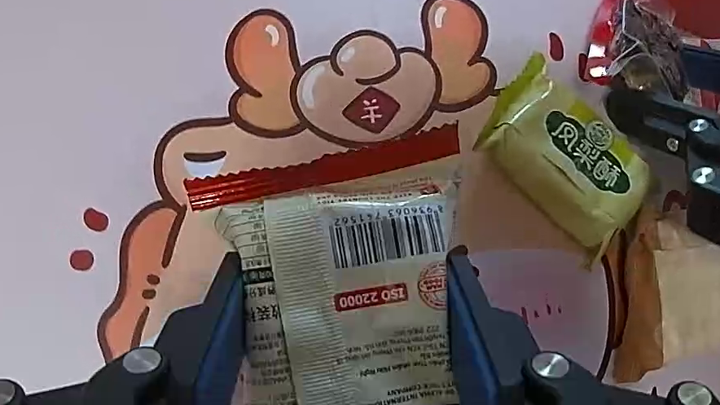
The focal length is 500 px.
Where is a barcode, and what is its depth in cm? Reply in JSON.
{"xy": [362, 239], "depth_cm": 10.9}
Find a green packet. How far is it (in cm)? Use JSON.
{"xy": [543, 136], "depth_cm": 15.4}
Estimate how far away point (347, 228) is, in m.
0.11
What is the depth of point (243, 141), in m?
0.16
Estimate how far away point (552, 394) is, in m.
0.07
